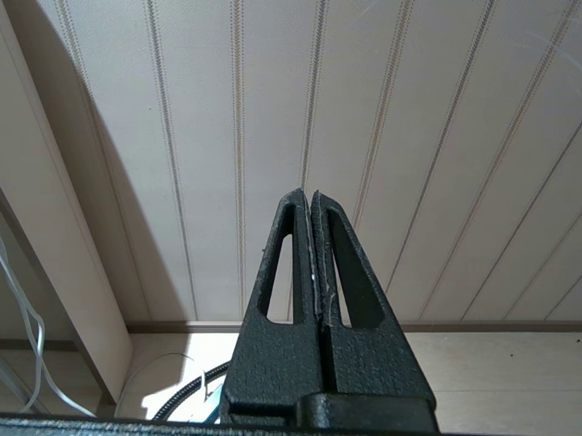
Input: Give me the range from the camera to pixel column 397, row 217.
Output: 79.8 centimetres
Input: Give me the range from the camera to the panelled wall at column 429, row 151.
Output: 69.5 centimetres
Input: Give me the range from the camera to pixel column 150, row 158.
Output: 70.8 centimetres
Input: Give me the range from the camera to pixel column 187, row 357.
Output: 101.3 centimetres
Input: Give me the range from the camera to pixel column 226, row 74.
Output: 60.6 centimetres
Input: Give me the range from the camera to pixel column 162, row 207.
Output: 78.7 centimetres
